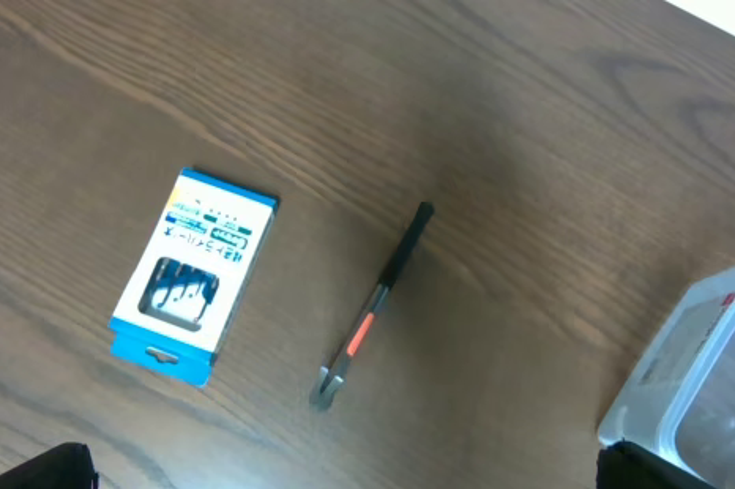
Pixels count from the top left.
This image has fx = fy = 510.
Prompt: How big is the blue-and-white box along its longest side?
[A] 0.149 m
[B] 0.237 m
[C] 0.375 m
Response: A

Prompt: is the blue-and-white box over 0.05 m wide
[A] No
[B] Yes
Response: B

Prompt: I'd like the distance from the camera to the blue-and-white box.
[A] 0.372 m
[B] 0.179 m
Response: A

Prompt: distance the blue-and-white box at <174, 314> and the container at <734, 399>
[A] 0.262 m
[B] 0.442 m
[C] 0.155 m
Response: B

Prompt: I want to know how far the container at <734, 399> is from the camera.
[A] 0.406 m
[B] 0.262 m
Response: A

